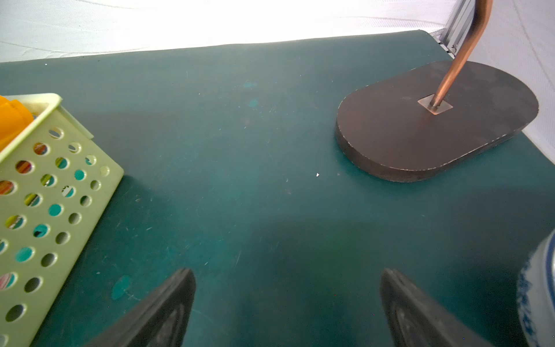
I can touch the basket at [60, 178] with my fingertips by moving 170 mm to the left, 17 mm up and 64 mm forward.
